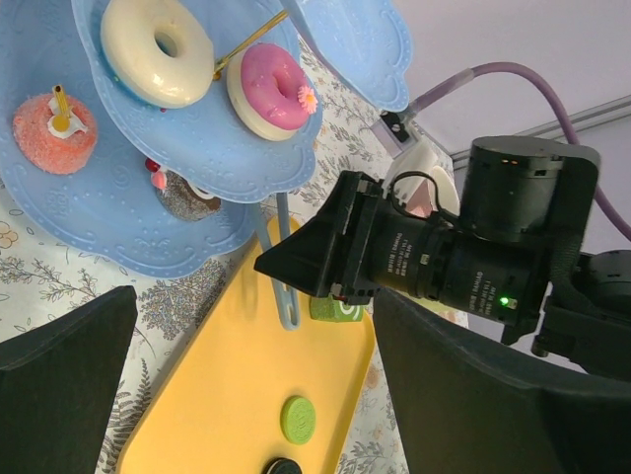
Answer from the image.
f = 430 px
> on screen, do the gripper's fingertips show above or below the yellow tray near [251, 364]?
The gripper's fingertips appear above the yellow tray near [251, 364] in the camera image.
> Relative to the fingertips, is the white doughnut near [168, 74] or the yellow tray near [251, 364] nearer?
It's the white doughnut.
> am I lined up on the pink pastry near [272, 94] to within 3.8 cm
yes
